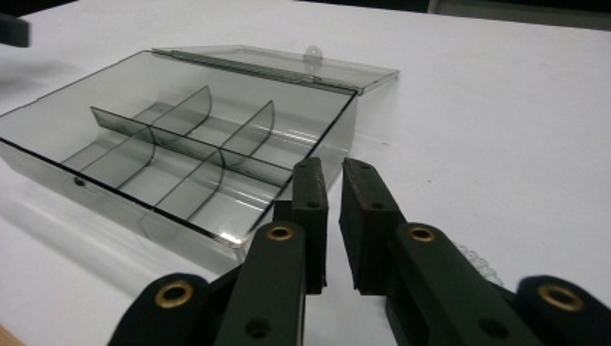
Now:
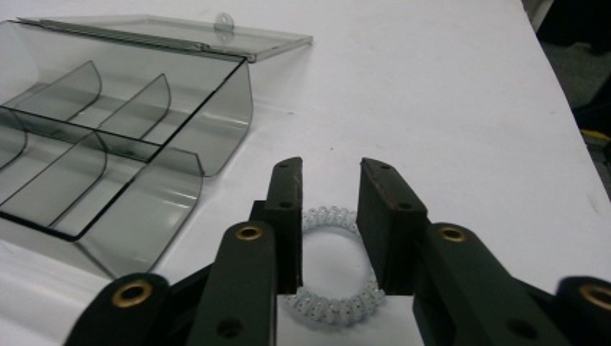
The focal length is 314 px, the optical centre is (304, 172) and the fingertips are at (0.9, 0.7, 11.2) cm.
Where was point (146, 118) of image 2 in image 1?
[253, 140]
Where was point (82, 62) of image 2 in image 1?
[200, 87]
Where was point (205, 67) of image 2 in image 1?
[313, 97]
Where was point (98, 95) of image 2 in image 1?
[208, 116]
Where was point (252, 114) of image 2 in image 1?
[352, 143]
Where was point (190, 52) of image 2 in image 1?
[302, 83]
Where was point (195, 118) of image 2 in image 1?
[319, 147]
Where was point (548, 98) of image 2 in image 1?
out of view
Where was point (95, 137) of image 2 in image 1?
[218, 154]
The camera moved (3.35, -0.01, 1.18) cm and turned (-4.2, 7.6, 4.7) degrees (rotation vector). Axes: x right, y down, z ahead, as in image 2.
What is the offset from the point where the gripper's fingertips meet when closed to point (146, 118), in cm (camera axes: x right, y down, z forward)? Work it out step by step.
Same point in image 1: (253, 140)
Lens distortion: small
Without the rotation = (253, 140) rotated by (4.2, -7.6, -4.7) degrees = (205, 121)
Disparity in x = 205 - 146 = 59 px
Pixels from centre = 205 - 304 = -99 px
Depth = (focal length * move right - pixels from centre * move ahead) / disparity = (314 * 3.35 - (-99) * 1.18) / 59 = (1051.9 - (-116.82)) / 59 = 1168.72 / 59 = 19.8 cm
Right of the camera = (x - centre x) * depth / focal length = (146 - 304) * 19.8 / 314 = -10.0 cm
Down from the camera = (y - centre y) * depth / focal length = (118 - 172) * 19.8 / 314 = -3.4 cm
Offset = (right, down, depth) - fingertips = (-10.0, -3.4, 19.8) - (0.9, 0.7, 11.2) = (-10.9, -4.1, 8.6) cm
Between the fingers? no
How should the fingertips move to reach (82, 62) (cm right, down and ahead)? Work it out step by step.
Same point in image 1: (200, 87)
Lens distortion: small
Without the rotation = (200, 87) rotated by (4.2, -7.6, -4.7) degrees = (140, 67)
Disparity in x = 140 - 82 = 58 px
Pixels from centre = 140 - 304 = -164 px
Depth = (focal length * move right - pixels from centre * move ahead) / disparity = (314 * 3.35 - (-164) * 1.18) / 58 = (1051.9 - (-193.52)) / 58 = 1245.42 / 58 = 21.5 cm
Right of the camera ~ -15.4 cm
Down from the camera ~ -7.6 cm
Offset = (right, down, depth) - fingertips = (-15.4, -7.6, 21.5) - (0.9, 0.7, 11.2) = (-16.3, -8.3, 10.3) cm
Between the fingers? no
